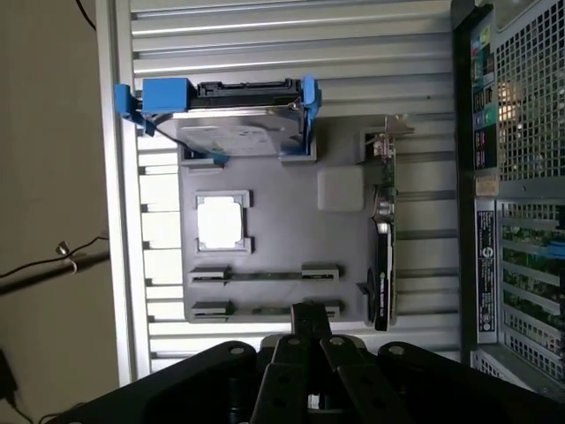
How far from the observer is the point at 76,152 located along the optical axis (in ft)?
3.89

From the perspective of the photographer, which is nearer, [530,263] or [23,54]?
[530,263]

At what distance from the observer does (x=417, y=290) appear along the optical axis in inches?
13.93

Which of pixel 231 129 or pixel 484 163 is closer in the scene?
pixel 231 129

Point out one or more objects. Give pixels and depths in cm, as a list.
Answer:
- upright expansion card (384, 239): 27.4 cm
- grey tray (274, 230): 34.9 cm
- square processor (219, 221): 33.9 cm
- hard drive (238, 132): 24.5 cm
- ram (265, 276): 35.0 cm

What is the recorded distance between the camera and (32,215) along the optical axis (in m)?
1.21

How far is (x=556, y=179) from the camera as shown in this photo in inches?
8.90

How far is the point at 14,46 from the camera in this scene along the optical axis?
3.931ft

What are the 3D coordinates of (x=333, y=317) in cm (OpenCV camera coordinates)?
(4.9, 9.7, 33.3)

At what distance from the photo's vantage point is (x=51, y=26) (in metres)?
1.18

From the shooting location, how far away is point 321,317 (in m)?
0.14

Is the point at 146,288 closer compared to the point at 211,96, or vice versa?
the point at 211,96

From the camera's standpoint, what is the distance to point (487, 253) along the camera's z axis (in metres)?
0.33

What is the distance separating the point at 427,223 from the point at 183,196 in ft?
0.82

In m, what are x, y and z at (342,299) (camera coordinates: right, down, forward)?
(0.060, 0.083, 0.346)

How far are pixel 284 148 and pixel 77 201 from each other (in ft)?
3.71

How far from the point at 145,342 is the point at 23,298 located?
3.835 feet

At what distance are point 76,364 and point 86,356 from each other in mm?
52
